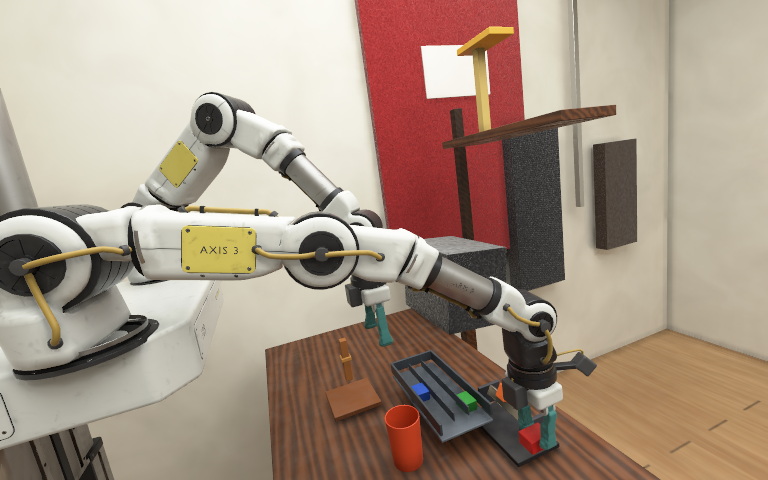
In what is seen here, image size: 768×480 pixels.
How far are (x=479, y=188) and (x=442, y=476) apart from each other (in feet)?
4.317

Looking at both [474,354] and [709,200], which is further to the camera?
[709,200]

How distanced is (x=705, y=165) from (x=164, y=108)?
2790 millimetres

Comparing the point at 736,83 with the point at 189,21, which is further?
the point at 736,83

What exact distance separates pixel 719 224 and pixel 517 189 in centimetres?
134.8

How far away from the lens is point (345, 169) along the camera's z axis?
4.946ft

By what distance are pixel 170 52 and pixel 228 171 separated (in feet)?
1.464

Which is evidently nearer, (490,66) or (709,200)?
(490,66)

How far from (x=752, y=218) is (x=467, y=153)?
1647 millimetres

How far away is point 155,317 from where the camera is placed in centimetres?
45.9

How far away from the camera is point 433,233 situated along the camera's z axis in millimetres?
1650

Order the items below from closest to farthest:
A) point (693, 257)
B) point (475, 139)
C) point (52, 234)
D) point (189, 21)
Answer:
1. point (52, 234)
2. point (475, 139)
3. point (189, 21)
4. point (693, 257)

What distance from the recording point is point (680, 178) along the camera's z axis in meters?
2.169

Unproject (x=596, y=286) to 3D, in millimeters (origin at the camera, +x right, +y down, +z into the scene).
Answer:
(1303, 285, 2130)

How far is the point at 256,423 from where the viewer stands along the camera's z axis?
4.954ft

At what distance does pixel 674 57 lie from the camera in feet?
6.813

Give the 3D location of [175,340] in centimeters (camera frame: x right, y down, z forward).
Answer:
(-25.2, 12.1, 42.0)

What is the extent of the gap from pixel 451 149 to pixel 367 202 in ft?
1.547

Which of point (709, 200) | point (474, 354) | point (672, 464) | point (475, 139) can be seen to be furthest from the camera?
point (709, 200)

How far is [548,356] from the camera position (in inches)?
18.85

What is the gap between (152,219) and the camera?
361 millimetres

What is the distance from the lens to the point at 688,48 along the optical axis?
6.580ft

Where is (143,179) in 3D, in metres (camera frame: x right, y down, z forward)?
(-0.871, -0.219, 1.258)
